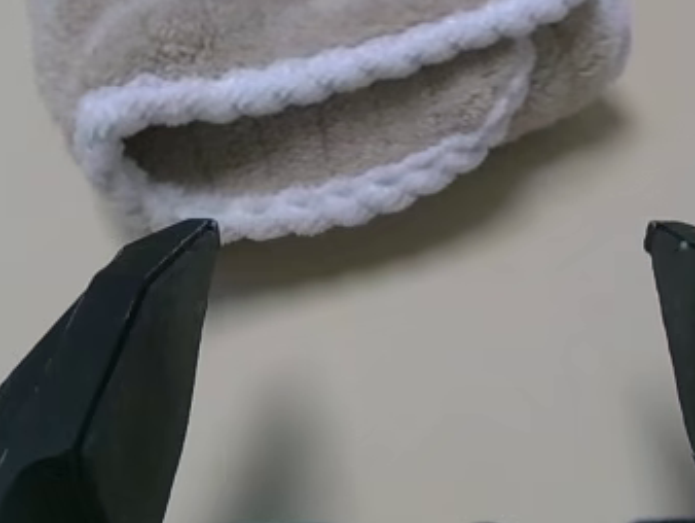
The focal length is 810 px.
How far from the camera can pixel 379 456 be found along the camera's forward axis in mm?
151

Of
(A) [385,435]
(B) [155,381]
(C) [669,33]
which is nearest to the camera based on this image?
(B) [155,381]

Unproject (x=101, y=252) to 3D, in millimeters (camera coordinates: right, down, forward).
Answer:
(-52, -2, 171)

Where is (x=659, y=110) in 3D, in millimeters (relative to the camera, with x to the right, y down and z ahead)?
(87, -42, 223)

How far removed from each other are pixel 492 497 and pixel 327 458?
1.19 inches

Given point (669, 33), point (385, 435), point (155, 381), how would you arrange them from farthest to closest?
point (669, 33), point (385, 435), point (155, 381)

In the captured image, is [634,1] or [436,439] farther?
[634,1]

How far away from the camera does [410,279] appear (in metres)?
0.177

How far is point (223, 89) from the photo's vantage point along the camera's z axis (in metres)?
0.162

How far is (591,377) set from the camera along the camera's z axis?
0.167 m

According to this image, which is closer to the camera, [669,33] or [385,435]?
[385,435]

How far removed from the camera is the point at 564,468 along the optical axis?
0.154m

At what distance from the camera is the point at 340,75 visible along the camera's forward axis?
166 mm

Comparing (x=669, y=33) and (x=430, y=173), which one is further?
(x=669, y=33)

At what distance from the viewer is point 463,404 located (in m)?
0.160

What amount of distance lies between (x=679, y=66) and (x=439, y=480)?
0.154 m

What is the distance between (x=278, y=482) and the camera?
14.6 centimetres

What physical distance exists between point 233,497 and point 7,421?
0.069m

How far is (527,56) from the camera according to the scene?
17.9 centimetres

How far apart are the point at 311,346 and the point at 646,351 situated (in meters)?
0.071

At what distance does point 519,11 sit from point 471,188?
4.4 centimetres

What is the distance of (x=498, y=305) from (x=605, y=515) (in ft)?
0.152

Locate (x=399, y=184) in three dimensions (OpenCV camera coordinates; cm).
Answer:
(1.1, -1.6, 17.3)
